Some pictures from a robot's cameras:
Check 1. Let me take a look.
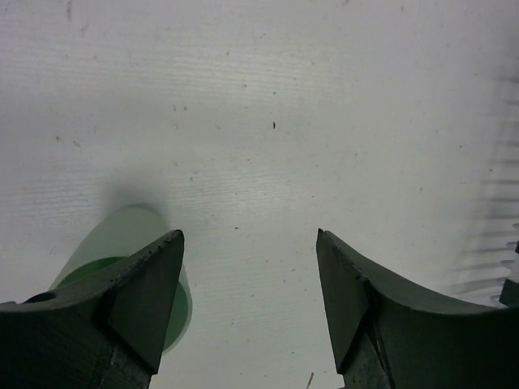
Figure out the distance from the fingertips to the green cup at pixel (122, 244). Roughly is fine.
Estimated at 8 centimetres.

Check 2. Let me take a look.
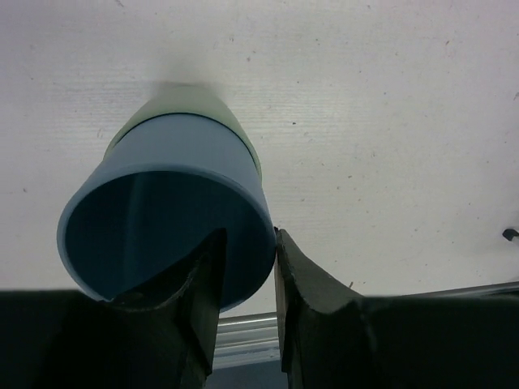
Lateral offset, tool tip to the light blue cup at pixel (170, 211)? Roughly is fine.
Should be 5 centimetres left.

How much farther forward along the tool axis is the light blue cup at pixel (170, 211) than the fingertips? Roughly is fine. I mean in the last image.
4 centimetres or so.

